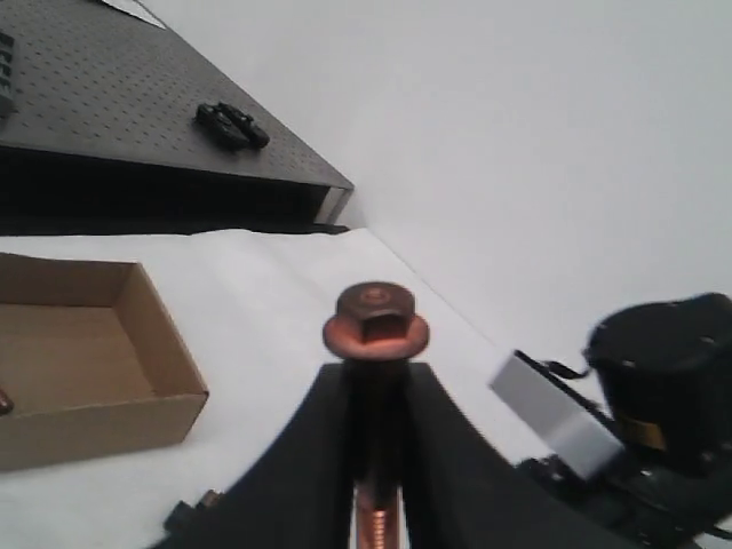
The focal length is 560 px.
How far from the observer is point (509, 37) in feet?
2.594

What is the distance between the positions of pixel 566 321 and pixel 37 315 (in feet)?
2.052

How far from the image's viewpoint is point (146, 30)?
107.9 cm

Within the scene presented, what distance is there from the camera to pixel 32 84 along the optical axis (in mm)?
623

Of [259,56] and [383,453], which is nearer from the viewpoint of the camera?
[383,453]

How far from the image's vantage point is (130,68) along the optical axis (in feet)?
2.772

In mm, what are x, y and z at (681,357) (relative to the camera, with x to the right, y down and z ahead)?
(135, 46, 245)

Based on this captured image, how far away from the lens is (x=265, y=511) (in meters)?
0.067

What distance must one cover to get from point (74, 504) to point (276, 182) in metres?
0.530

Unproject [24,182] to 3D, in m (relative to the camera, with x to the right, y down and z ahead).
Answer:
(-0.321, -0.063, 0.534)

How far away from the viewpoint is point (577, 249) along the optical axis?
2.491 feet

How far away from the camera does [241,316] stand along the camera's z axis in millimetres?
568

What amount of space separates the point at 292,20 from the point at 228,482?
0.836 meters

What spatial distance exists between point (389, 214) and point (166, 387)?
568mm

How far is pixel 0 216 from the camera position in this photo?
529mm

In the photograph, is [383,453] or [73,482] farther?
[73,482]

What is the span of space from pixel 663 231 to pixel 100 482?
656 millimetres

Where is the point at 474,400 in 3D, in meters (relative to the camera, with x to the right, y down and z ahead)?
(0.128, 0.181, 0.677)

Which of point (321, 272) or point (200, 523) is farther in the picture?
point (321, 272)

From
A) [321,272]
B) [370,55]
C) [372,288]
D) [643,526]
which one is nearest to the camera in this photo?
[372,288]

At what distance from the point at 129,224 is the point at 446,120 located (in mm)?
476

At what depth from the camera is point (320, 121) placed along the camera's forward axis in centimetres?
99.5

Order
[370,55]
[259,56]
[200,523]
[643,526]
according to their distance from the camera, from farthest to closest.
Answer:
[259,56]
[370,55]
[643,526]
[200,523]
